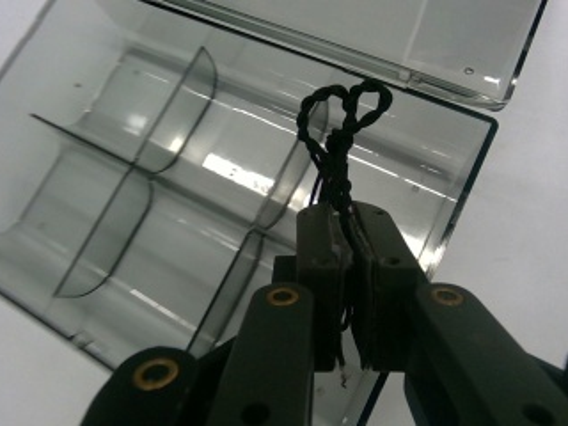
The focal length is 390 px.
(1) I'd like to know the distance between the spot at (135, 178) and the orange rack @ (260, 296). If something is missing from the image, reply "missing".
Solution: missing
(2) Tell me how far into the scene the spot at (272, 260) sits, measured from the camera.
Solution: Around 0.164 m.
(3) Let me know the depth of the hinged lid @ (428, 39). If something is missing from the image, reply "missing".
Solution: Around 0.172 m.
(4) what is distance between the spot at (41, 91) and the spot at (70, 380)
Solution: Around 0.139 m.
